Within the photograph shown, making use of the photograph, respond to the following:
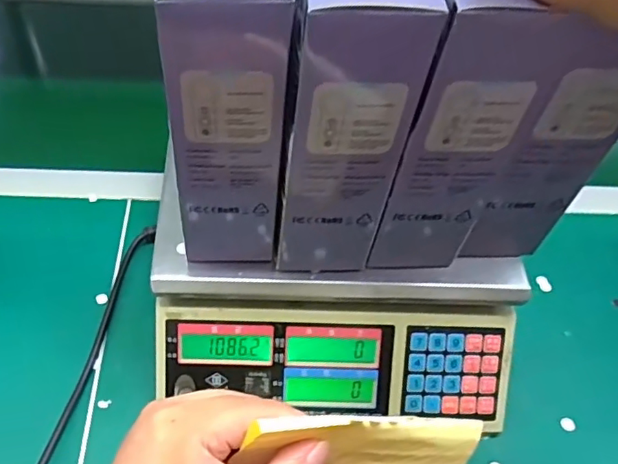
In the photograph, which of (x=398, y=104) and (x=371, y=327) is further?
(x=371, y=327)

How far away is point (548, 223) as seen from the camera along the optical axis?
40.9 cm

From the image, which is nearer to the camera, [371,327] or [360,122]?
[360,122]

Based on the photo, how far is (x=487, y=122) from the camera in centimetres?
32.5

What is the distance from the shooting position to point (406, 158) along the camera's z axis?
33.9 cm

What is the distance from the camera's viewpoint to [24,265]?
52.5 cm

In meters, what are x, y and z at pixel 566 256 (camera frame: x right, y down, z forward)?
(0.248, 0.027, 0.571)

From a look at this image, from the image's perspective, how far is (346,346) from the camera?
0.427 m

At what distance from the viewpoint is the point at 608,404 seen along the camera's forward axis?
19.82 inches

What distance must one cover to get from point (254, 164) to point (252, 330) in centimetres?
13.6

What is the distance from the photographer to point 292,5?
0.887 feet

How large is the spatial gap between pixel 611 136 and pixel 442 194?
0.325ft

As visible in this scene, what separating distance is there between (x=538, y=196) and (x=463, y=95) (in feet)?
0.385

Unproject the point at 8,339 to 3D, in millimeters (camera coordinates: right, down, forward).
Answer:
(-284, 101, 485)

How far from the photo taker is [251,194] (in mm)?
359

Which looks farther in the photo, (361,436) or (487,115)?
(487,115)

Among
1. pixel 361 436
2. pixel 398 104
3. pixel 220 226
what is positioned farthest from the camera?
pixel 220 226

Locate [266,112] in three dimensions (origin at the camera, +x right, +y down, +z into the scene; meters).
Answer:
(-0.025, -0.064, 0.309)

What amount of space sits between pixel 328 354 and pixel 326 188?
14.3cm

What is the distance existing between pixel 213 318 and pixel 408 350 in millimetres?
152

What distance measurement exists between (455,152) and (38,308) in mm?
409

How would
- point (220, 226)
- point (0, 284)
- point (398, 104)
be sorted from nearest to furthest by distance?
point (398, 104), point (220, 226), point (0, 284)

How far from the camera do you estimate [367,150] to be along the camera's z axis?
1.077 ft
